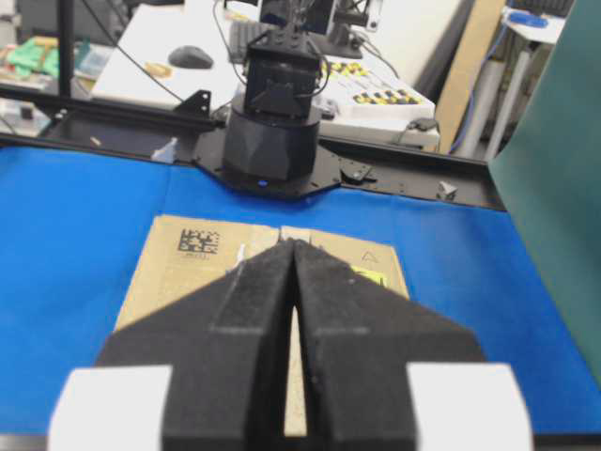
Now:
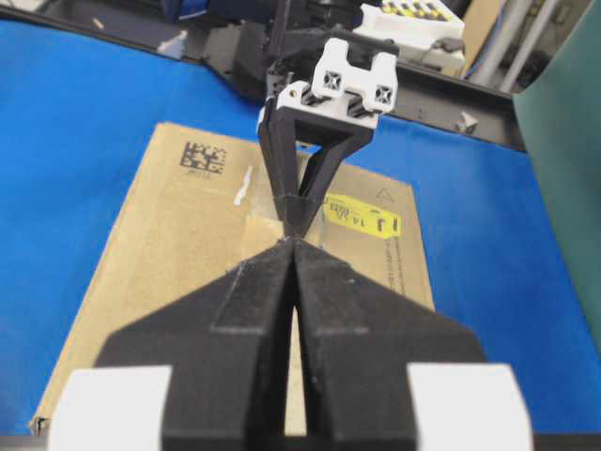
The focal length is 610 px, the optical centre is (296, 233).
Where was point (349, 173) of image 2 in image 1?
[335, 240]
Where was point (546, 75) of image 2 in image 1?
[515, 138]
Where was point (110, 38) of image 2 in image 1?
[106, 152]
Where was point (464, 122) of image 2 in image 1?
[444, 190]
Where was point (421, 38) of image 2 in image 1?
[395, 121]
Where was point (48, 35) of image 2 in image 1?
[50, 155]
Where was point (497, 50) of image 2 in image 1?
[475, 126]
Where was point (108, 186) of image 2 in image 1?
[114, 282]
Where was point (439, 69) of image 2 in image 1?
[420, 147]
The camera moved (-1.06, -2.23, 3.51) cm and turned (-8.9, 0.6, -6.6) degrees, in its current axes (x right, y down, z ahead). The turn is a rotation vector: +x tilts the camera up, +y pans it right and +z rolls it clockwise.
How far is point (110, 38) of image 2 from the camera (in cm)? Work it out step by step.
Match in image 1: (106, 152)
Lens distortion: small
Without the rotation = (106, 152) rotated by (8.9, -0.6, 6.6) degrees = (108, 30)
Parallax in y = 30 - 38 = -8 px, too small to triangulate
Depth: about 75.1 cm
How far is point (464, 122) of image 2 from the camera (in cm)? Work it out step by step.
Match in image 1: (444, 190)
Lens distortion: small
Without the rotation = (444, 190) rotated by (8.9, -0.6, 6.6) degrees = (450, 111)
Parallax in x = 450 - 464 = -14 px
Pixels from centre = 450 - 296 = 154 px
Depth = (focal length * move right - pixels from centre * move ahead) / parallax = (610 * (-1.06) - 154 * 3.51) / (-14) = (-646.6 - 540.54) / (-14) = -1187.14 / (-14) = 84.8 cm
